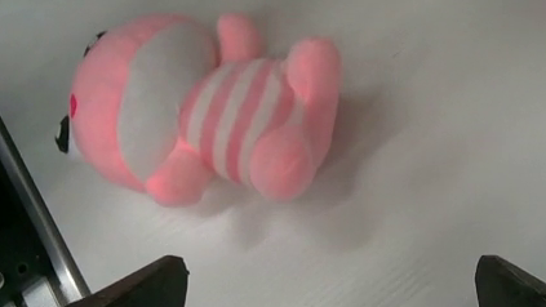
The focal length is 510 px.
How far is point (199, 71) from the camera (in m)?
0.309
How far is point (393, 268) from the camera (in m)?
0.323
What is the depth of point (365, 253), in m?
0.328
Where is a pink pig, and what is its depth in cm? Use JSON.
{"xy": [172, 110], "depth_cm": 29.6}
